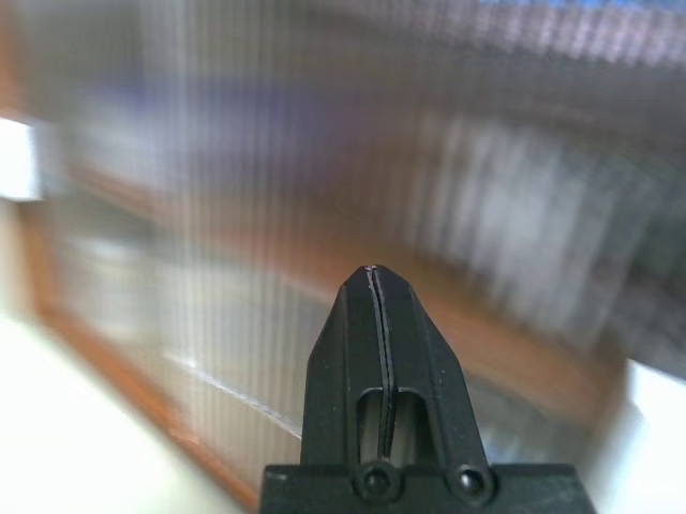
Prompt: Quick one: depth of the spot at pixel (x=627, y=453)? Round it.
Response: ~12 centimetres

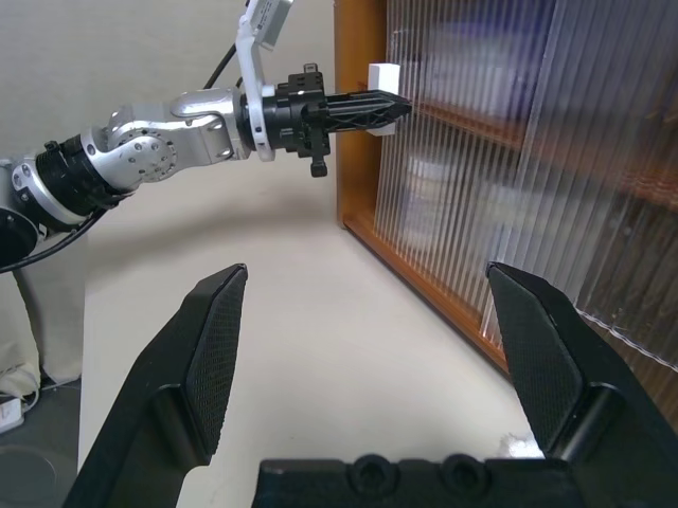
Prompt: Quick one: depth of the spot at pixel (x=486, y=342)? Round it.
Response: ~30 centimetres

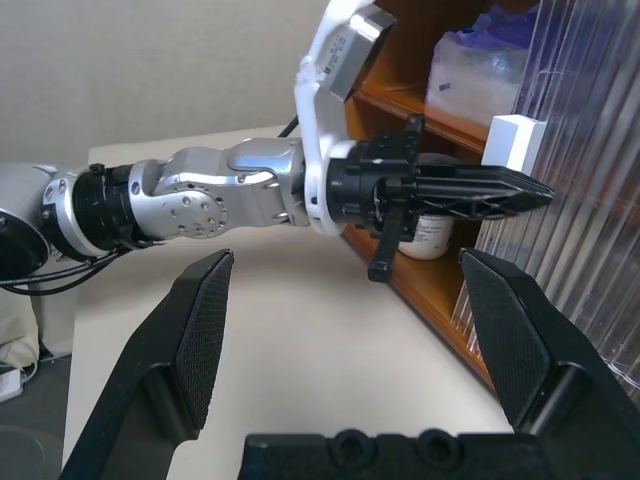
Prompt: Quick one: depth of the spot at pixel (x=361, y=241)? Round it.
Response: ~42 centimetres

